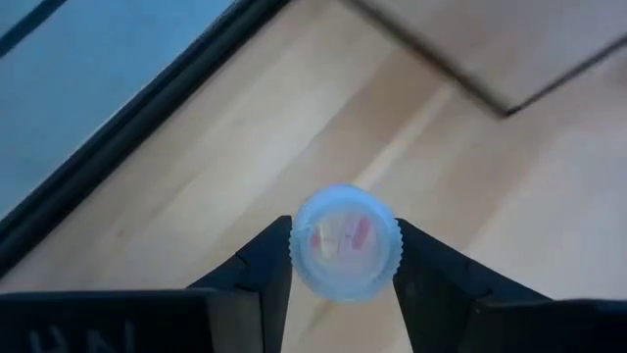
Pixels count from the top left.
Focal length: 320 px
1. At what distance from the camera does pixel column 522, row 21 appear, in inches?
Pixel column 522, row 21 sits about 10.4 in away.
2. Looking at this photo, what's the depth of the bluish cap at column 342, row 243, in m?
0.089 m, roughly.
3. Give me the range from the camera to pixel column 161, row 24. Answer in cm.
It's about 27.1 cm away.
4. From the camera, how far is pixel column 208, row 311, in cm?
Close to 3.8 cm.
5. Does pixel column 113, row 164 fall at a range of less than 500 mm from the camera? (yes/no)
Yes
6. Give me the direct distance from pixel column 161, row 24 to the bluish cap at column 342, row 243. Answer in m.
Roughly 0.276 m.
